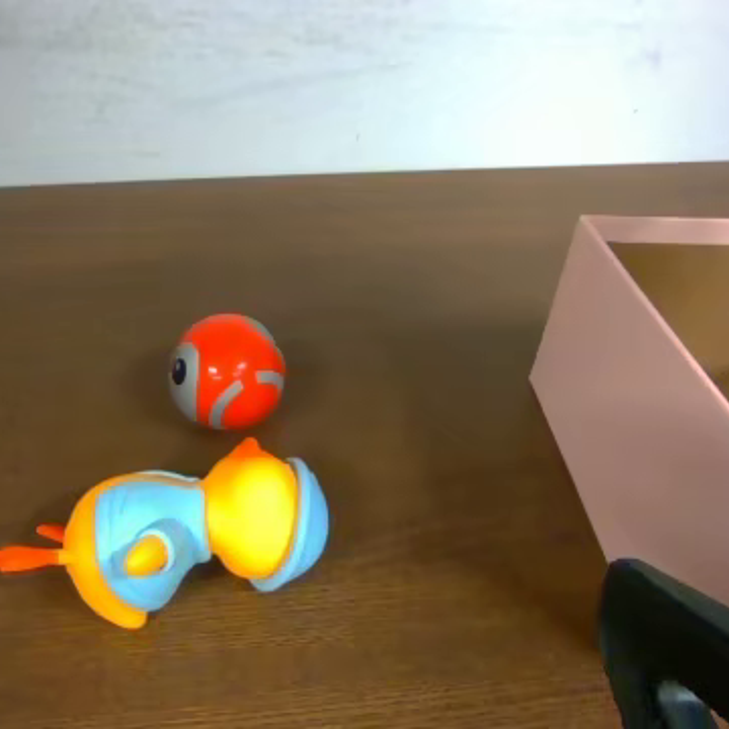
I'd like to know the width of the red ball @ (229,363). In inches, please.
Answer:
2.1 in
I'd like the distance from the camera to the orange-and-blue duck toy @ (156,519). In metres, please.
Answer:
0.237 m
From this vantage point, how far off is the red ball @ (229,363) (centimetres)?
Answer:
31.1 cm
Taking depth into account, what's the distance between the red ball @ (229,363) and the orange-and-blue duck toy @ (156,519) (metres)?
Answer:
0.095 m
